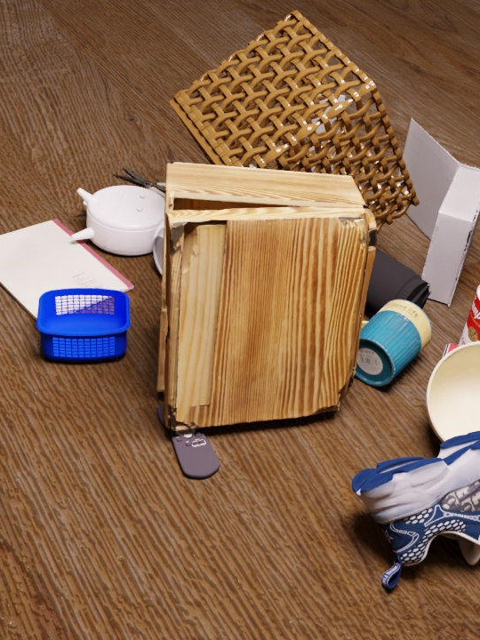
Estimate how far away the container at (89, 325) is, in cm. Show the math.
Endpoints: (35, 324), (130, 324)
Real span ≈ 12.5 cm
Span in the image = 130 − 35 = 95 px
Focal length ≈ 820 px
Depth = focal length × real span ÷ span in the image = 820 × 12.5 ÷ 95 = 107.9 cm
